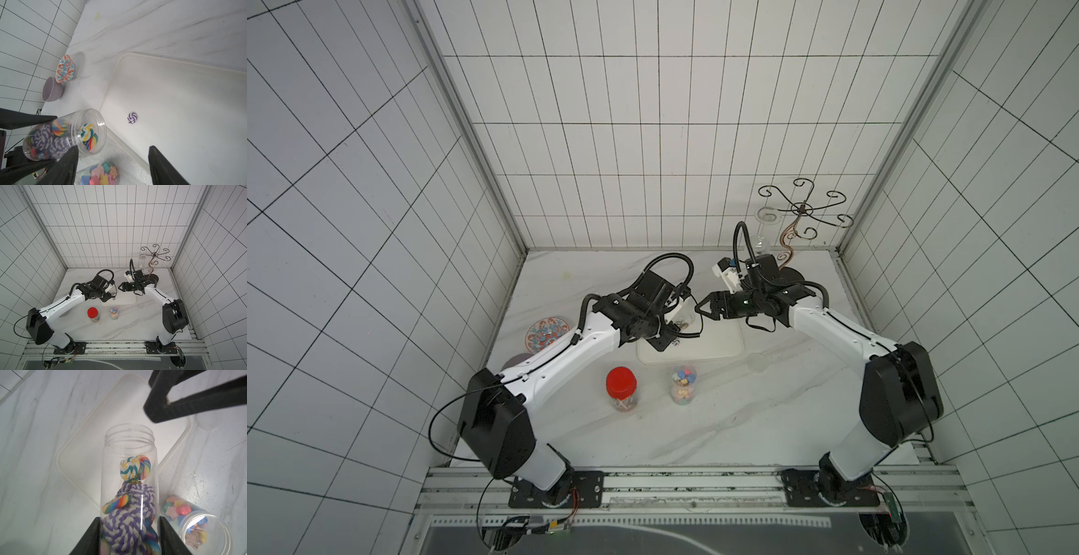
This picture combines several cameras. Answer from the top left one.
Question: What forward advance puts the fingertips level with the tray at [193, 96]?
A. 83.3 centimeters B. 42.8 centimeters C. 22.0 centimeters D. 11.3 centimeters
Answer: D. 11.3 centimeters

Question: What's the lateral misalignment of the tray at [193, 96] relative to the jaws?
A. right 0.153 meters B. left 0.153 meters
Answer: A. right 0.153 meters

